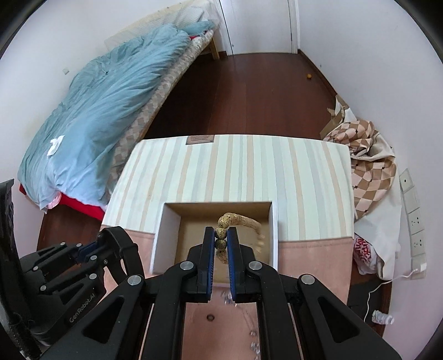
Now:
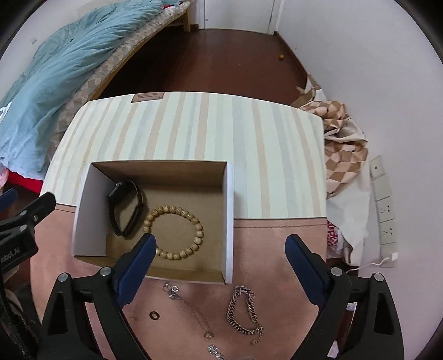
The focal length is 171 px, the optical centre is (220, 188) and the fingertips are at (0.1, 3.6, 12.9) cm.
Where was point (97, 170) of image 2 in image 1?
[169, 208]
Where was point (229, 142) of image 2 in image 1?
[273, 179]
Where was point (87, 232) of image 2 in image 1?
[162, 256]
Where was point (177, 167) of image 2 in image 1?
[235, 206]
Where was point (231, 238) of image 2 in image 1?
[276, 257]
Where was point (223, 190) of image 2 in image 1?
[269, 221]
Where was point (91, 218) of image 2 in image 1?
[165, 245]
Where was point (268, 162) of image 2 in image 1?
[304, 194]
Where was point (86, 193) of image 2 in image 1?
[161, 226]
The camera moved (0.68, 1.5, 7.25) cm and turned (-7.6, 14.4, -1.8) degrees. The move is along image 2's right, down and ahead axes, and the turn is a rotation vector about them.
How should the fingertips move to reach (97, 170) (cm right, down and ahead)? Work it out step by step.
Match in image 1: (169, 208)
Lens distortion: too large to triangulate
Estimated depth ≈ 18.1 cm
Right of the camera ≈ -16.0 cm
Down from the camera ≈ -2.4 cm
Offset = (right, down, depth) − fingertips = (-16.0, -2.4, 18.1) − (0.1, 3.6, 12.9) = (-16.1, -6.0, 5.2) cm
Between the fingers? no
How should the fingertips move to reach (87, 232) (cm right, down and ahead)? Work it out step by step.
Match in image 1: (162, 256)
Lens distortion: too large to triangulate
Estimated depth ≈ 15.9 cm
Right of the camera ≈ -16.4 cm
Down from the camera ≈ 5.5 cm
Offset = (right, down, depth) − fingertips = (-16.4, 5.5, 15.9) − (0.1, 3.6, 12.9) = (-16.5, 1.9, 3.0) cm
Between the fingers? no
